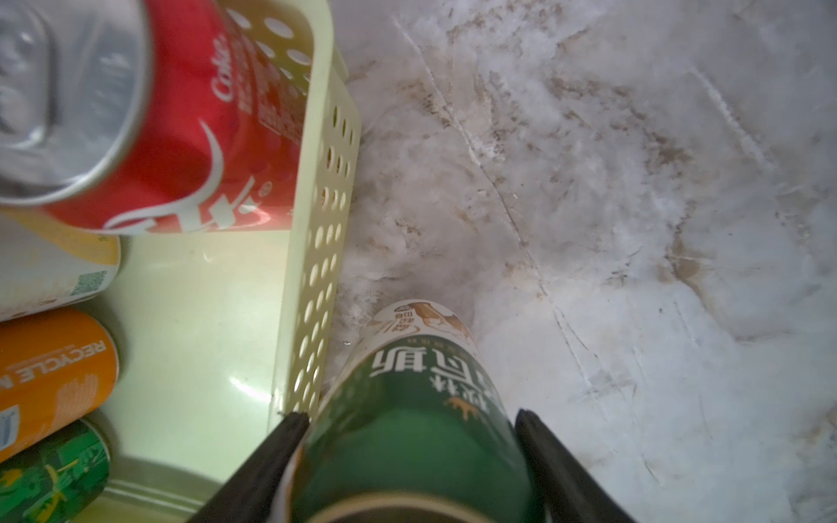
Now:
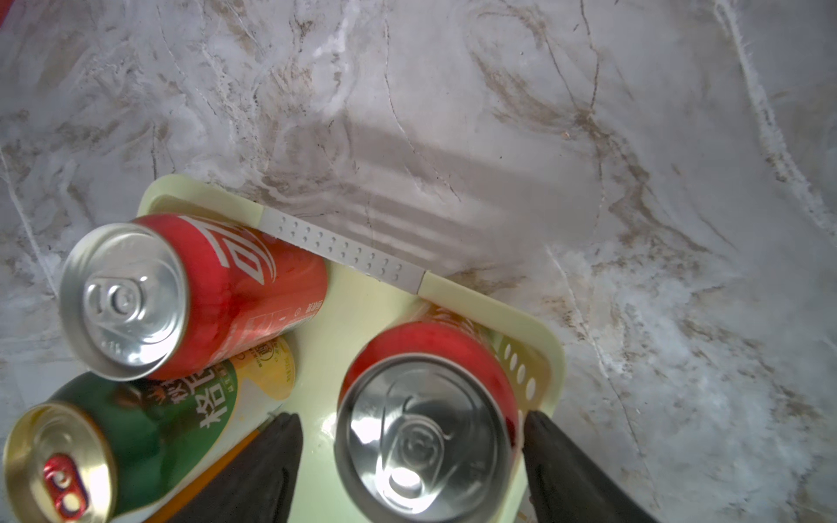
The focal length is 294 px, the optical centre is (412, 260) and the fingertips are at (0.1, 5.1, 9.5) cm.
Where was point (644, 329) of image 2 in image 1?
[512, 98]
